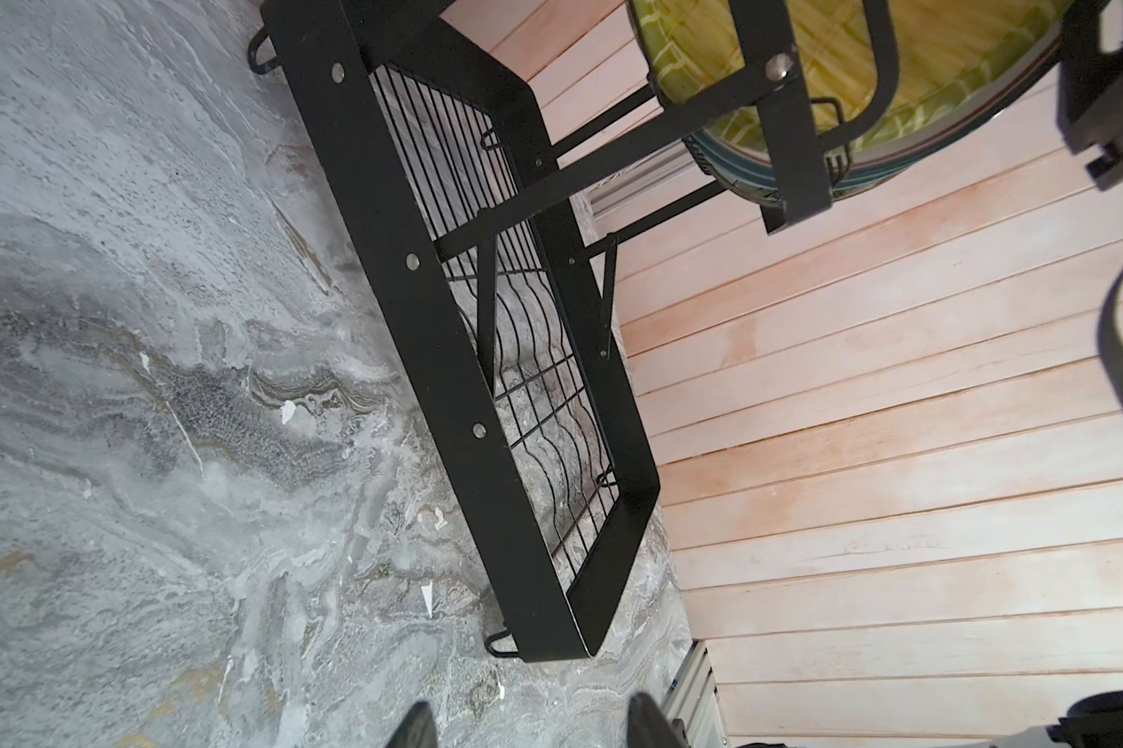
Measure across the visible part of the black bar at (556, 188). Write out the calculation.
Actual span ≈ 16.5 cm
Edge pixels: (438, 253), (765, 75)
Span in the image = sqrt((765 - 438)^2 + (253 - 75)^2) = 372 px
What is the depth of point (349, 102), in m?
0.26
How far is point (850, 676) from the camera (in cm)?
72.4
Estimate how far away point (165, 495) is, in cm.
19.4
